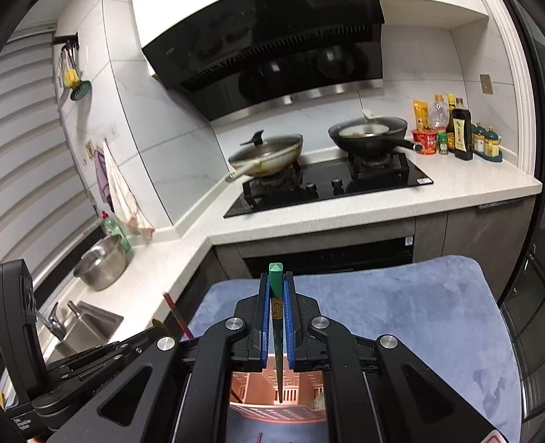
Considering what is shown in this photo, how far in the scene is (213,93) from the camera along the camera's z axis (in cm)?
89.1

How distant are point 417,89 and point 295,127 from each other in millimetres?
693

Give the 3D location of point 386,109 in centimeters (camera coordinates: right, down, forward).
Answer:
(56.7, -56.4, 89.0)

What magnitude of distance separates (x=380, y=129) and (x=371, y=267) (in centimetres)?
54.8

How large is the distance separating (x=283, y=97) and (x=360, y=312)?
0.94 meters

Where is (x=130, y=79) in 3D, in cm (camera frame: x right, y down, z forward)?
(-54.0, -54.1, 57.5)

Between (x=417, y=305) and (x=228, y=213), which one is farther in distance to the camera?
(x=228, y=213)

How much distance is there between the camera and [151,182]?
2.283ft

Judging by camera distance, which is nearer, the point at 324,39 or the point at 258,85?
the point at 324,39

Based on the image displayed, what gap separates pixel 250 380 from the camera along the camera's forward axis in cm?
22.9

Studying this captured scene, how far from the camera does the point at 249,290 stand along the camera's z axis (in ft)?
1.76

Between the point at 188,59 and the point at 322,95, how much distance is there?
0.61 metres

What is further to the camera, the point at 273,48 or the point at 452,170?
the point at 273,48

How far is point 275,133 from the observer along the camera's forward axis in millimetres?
1095

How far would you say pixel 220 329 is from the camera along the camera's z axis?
2.84 inches

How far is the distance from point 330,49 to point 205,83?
1.846 ft

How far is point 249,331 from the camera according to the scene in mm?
75

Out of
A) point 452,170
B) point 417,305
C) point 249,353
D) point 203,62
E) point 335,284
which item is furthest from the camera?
point 203,62

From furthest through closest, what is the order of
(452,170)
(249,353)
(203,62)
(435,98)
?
(435,98)
(203,62)
(452,170)
(249,353)

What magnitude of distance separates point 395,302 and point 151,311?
1.862 feet

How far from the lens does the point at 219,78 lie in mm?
817

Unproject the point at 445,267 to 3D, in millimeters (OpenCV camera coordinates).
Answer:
(387, 102, 372)

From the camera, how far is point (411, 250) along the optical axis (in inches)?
24.65
